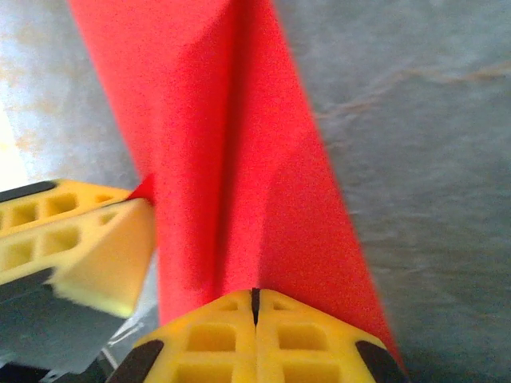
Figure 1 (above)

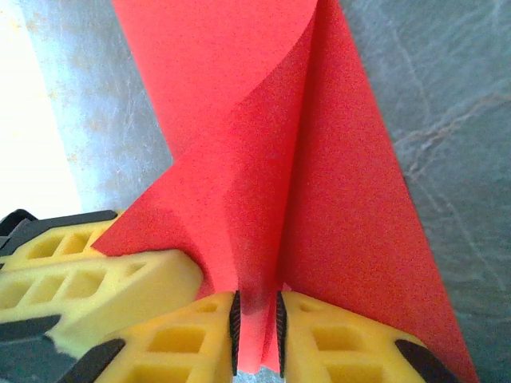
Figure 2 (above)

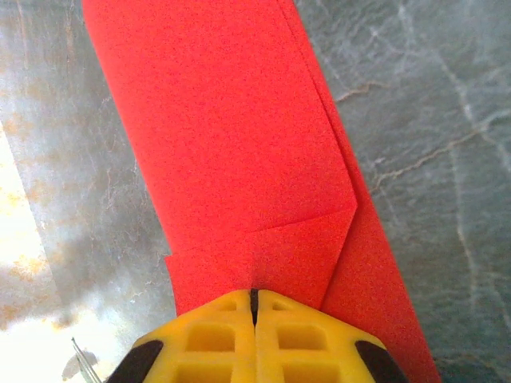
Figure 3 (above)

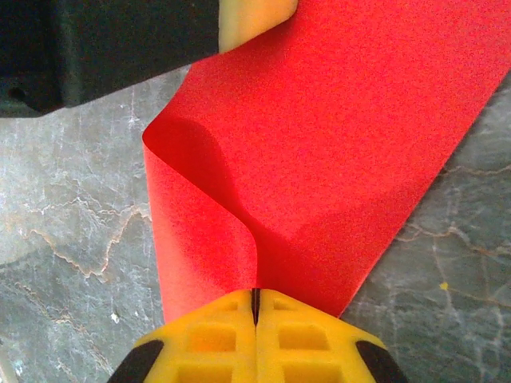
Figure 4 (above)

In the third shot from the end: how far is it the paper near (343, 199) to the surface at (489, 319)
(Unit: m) 0.032 m
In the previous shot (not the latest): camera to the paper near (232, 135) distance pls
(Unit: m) 0.084 m
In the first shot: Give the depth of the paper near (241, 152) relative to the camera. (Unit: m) 0.083 m
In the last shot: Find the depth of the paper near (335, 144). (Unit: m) 0.084 m
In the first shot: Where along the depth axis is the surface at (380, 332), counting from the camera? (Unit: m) 0.066 m
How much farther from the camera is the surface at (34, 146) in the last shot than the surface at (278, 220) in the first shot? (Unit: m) 0.132 m
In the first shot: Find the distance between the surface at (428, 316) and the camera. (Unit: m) 0.057 m
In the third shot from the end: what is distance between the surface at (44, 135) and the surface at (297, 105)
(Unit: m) 0.735 m
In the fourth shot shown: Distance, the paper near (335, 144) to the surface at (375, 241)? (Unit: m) 0.027 m
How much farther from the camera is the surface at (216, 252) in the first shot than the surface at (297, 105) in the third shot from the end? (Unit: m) 0.037 m
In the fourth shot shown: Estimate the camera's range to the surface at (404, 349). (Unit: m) 0.075 m
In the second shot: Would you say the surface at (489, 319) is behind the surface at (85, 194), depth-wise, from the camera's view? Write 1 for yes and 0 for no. 0
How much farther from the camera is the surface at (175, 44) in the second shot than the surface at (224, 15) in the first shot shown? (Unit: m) 0.039 m
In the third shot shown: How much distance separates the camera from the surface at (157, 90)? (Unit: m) 0.107 m
